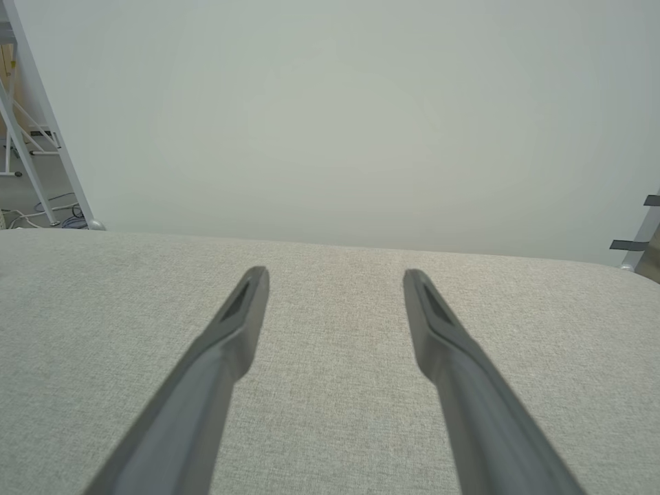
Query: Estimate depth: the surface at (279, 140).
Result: About 0.630 meters.
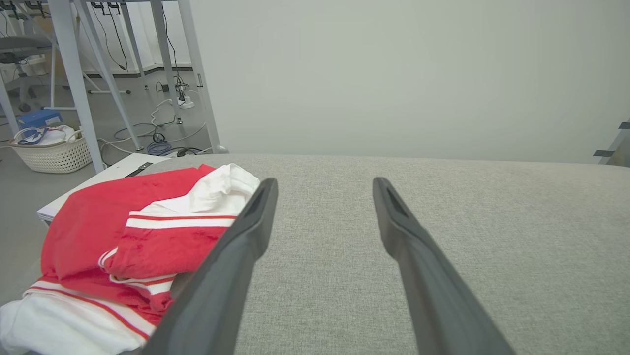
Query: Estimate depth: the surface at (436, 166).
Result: About 0.430 meters.
